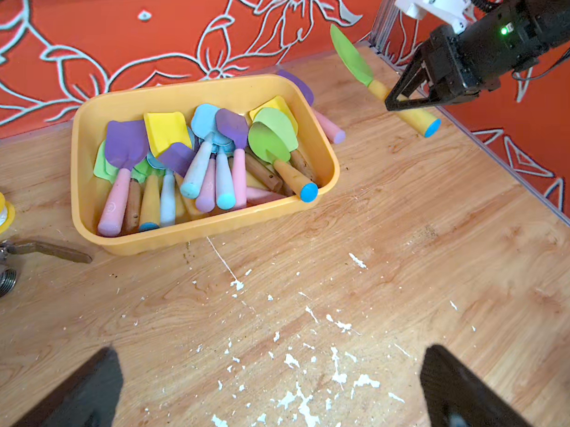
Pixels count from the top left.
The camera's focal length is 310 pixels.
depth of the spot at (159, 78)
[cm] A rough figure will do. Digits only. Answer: 56
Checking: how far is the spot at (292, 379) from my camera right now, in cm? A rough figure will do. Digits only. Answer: 38
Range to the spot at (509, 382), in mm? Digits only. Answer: 419
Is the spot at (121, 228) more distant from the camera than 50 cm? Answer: no
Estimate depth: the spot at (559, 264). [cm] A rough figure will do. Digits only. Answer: 52
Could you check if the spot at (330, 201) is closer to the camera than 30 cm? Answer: no
